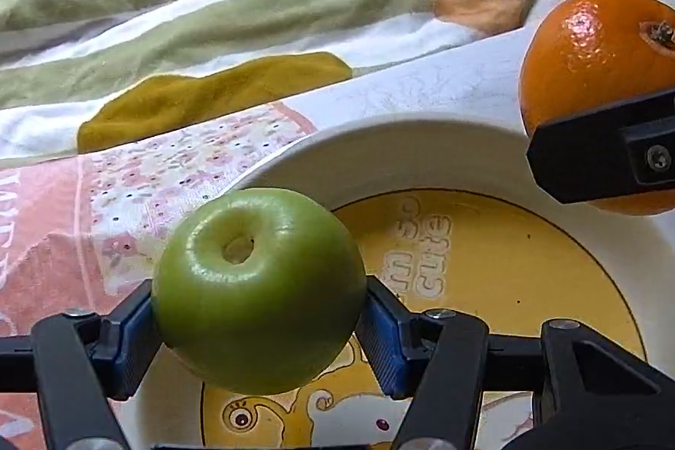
Prompt: If the orange at x=608, y=46 were shoved sideways into the green apple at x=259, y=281, which side of the orange at x=608, y=46 would take the hit, left or right, as the camera sees it?
Response: left

Prompt: A person facing the same way as the camera: which side of the green apple is the orange at x=608, y=46 on for them, left or right?
Response: right

Prompt: Would the part of the pink printed cloth at x=52, y=237 survive a crop that discards the left half of the image?
Response: no

Prompt: Which direction of camera yaw, right or left, would bring the pink printed cloth at x=52, y=237 closer to the middle of the image?
Response: left

Prompt: Suppose a robot drags the plate at x=440, y=200 a little to the left. Relative to the image, is that toward the centre or away from the centre?
Response: toward the centre

